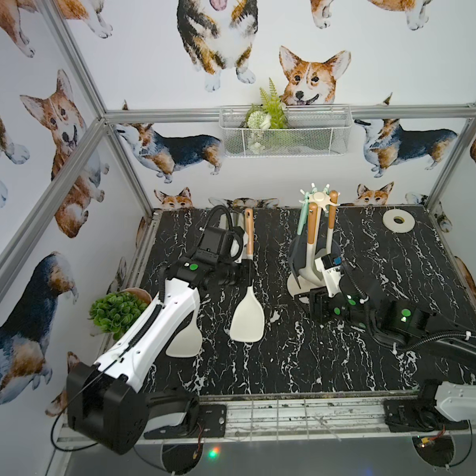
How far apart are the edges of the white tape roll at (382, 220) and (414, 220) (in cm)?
12.7
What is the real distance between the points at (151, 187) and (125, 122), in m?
0.268
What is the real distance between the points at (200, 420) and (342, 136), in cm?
92.9
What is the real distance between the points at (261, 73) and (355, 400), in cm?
95.7
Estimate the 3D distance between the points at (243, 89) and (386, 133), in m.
0.506
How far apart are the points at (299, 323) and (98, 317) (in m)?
0.552
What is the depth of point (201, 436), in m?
0.728
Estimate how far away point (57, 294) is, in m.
0.737
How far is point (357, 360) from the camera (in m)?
0.855
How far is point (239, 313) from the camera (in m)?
0.790
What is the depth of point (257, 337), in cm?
74.5
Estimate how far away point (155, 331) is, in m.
0.460
